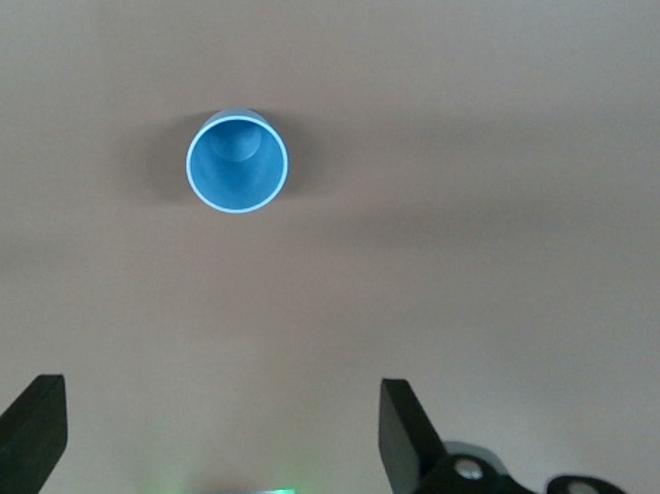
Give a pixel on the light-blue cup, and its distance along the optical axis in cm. (236,162), 52.0 centimetres
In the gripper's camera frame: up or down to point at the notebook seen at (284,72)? I can't answer that: there isn't a notebook in the photo.
